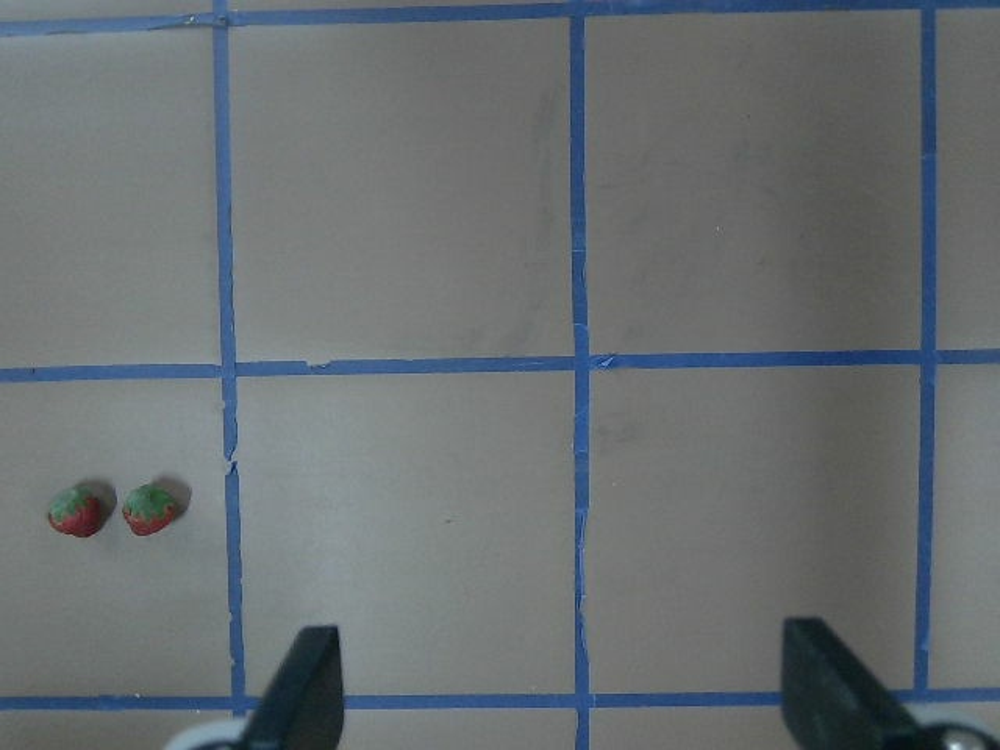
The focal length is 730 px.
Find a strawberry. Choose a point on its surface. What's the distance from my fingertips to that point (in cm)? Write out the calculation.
Where the fingertips would meet: at (557, 638), depth ≈ 16.0 cm
Strawberry: at (74, 514), depth ≈ 48.2 cm
Forward = object depth - fingertip depth = 48.2 - 16.0 = 32.2 cm
Right of the fingertips ≈ -29.7 cm
Down from the fingertips ≈ 3.4 cm
Distance = √(forward² + right² + down²) = √(32.2² + (-29.7)² + 3.4²) = 43.9 cm
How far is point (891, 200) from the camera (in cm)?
49.1
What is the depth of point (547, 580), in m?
0.508
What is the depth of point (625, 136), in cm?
49.2
